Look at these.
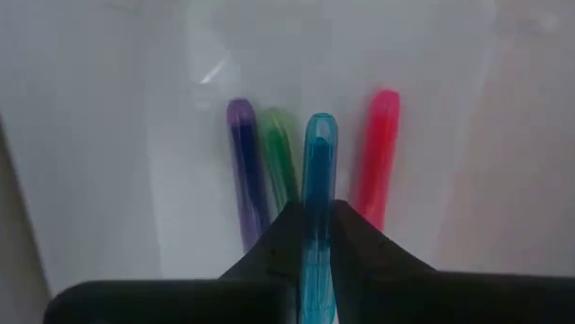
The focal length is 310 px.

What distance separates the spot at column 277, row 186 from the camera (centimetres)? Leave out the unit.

11.9

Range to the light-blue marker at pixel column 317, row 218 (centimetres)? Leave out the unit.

10.5

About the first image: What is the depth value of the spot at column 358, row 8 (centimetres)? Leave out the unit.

10.1

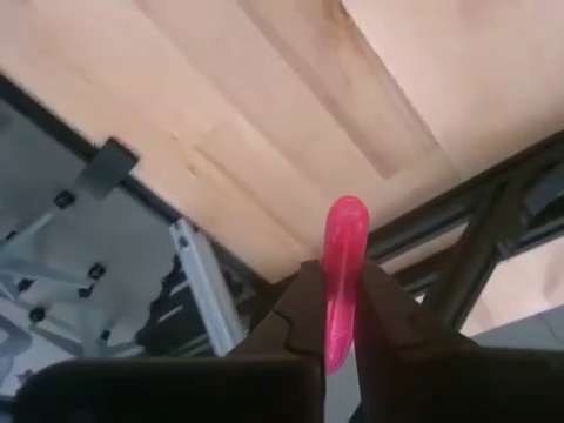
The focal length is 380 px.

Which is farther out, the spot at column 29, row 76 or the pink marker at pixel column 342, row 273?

spot at column 29, row 76

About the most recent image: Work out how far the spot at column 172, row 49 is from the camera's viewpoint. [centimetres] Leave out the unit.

23.6

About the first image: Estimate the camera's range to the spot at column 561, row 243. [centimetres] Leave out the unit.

14.0

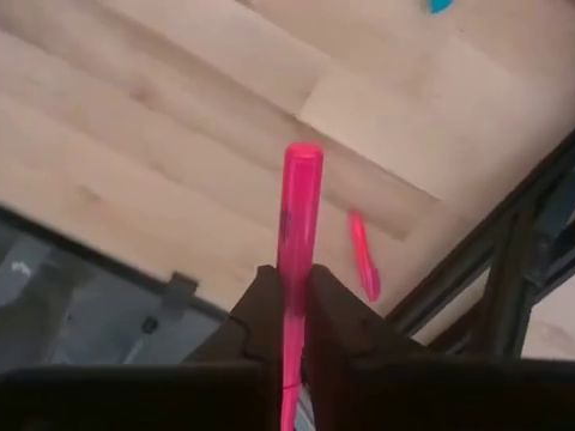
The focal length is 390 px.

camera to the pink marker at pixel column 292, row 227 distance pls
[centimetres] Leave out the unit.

9.7

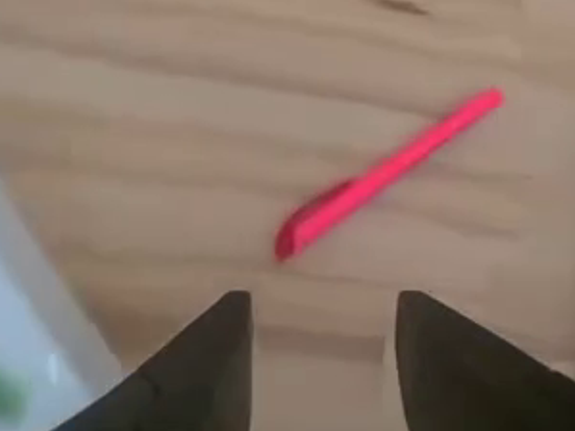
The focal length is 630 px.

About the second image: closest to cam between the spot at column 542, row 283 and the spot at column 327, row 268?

spot at column 327, row 268

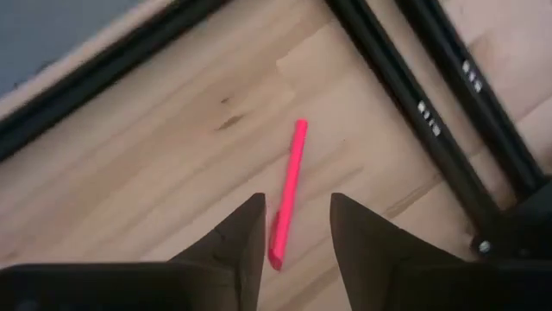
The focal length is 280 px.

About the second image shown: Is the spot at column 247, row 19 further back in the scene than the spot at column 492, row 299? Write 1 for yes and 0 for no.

0

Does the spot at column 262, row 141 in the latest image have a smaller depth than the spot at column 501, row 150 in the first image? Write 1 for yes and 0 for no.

0

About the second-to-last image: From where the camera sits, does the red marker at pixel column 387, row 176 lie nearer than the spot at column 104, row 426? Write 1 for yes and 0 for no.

0

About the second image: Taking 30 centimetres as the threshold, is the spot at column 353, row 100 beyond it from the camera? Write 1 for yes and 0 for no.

0

